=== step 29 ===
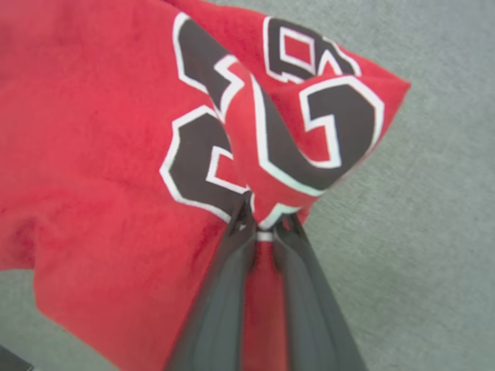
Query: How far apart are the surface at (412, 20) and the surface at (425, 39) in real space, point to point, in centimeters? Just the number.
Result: 1.5
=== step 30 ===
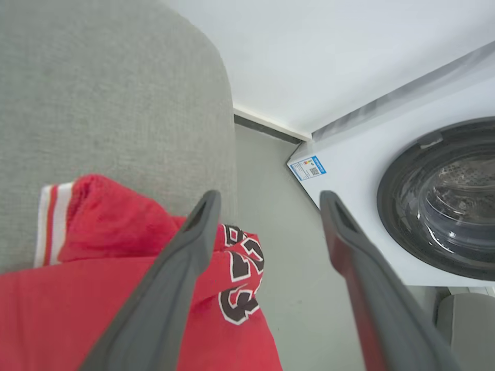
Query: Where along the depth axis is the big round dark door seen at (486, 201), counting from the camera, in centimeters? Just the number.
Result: 52.4
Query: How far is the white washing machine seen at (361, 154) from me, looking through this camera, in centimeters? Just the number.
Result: 58.3
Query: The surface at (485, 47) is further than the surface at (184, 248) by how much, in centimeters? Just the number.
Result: 33.7
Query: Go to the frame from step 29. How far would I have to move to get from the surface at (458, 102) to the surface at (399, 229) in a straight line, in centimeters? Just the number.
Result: 9.4
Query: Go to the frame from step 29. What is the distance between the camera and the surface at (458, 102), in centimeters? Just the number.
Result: 15.4
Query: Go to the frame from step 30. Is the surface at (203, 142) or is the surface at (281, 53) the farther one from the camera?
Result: surface at (281, 53)
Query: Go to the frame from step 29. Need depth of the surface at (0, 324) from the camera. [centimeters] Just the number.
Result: 14.7
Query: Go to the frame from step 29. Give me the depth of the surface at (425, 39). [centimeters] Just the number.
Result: 15.5
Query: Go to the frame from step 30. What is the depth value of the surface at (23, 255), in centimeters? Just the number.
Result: 15.5
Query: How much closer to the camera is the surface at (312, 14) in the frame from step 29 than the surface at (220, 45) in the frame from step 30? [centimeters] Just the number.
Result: 34.5
